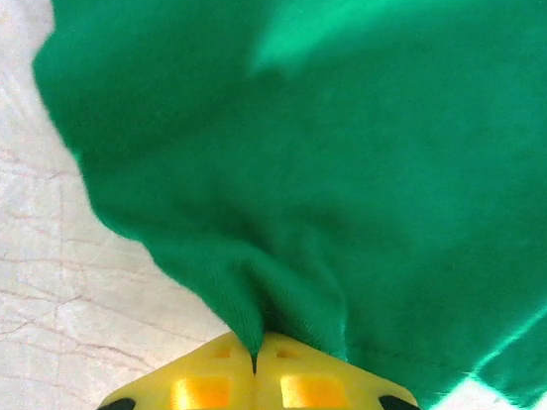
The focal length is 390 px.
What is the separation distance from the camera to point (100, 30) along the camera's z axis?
7.2 cm

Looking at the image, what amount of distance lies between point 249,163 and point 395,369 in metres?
0.069

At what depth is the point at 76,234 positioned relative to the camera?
0.090 metres

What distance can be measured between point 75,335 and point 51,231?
3.1cm

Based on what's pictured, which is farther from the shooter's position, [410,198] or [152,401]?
[410,198]

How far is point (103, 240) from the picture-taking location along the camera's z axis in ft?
0.299

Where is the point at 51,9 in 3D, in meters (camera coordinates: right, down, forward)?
(-0.042, -0.037, 0.071)

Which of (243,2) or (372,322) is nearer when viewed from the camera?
(243,2)

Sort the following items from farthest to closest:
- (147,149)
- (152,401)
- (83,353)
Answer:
(83,353) > (147,149) > (152,401)

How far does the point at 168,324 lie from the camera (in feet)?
0.339

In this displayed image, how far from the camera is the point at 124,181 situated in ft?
0.273

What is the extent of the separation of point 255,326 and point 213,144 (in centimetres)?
4.2

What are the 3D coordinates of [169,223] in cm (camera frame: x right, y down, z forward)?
(-2.3, 0.4, 8.7)

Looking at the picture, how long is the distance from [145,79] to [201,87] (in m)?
0.011

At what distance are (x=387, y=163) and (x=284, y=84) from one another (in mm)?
30

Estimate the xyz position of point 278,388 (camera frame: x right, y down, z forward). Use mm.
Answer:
(1, 31, 66)

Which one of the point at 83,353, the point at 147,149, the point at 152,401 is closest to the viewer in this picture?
the point at 152,401

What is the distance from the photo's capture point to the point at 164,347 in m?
0.106

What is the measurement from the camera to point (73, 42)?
72 mm

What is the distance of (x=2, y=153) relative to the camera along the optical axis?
0.263 feet

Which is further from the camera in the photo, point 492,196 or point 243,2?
point 492,196

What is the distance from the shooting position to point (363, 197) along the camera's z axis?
0.091m
